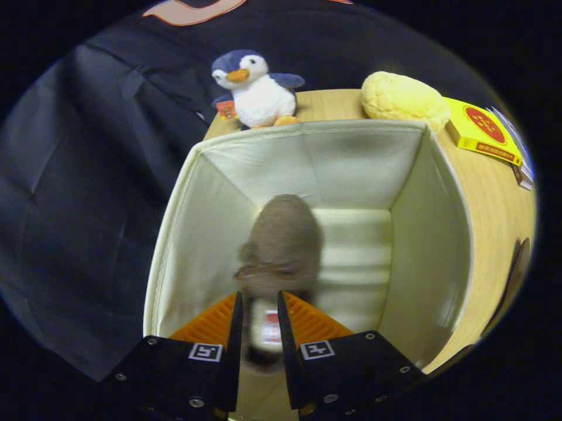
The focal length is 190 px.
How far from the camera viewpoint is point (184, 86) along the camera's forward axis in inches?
21.34

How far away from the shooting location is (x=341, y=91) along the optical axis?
381 mm

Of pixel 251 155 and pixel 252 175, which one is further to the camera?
pixel 252 175

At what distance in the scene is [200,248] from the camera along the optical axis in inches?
6.62

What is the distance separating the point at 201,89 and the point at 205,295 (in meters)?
0.85

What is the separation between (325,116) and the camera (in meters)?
0.37

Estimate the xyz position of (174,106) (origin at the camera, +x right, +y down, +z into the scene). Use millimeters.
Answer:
(-416, -504, 588)

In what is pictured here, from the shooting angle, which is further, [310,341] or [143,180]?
[143,180]

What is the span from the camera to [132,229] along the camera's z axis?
0.52 meters

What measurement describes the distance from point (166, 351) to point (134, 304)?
680mm

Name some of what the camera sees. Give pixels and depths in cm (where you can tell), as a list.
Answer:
- plush penguin [256, 88]: 28.4 cm
- wooden table [493, 198]
- open cream fabric storage box [434, 234]
- flat yellow carton [481, 131]
- fuzzy brown shoe [282, 245]

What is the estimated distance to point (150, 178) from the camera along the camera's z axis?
63.5 cm

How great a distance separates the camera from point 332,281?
22.9 cm

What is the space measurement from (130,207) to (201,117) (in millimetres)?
528

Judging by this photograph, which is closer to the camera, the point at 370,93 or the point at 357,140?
the point at 357,140

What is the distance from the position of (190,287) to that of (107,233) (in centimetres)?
55.6

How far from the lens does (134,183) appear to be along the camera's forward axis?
563 millimetres

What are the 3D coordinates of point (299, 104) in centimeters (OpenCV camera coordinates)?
(5.4, -30.0, 40.6)
